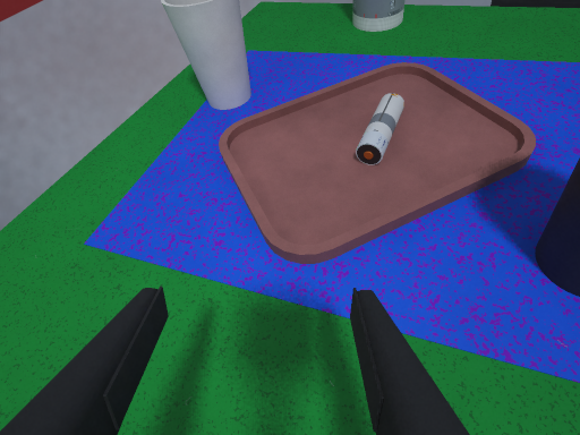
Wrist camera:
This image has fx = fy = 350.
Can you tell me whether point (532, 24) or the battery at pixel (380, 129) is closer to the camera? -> The battery at pixel (380, 129)
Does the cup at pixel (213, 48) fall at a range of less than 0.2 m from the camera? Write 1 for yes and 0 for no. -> 0
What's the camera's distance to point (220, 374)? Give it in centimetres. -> 19.1 cm
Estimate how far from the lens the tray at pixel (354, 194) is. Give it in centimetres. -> 25.7 cm
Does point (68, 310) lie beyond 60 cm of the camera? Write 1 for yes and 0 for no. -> 0
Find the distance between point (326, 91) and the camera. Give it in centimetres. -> 33.6 cm
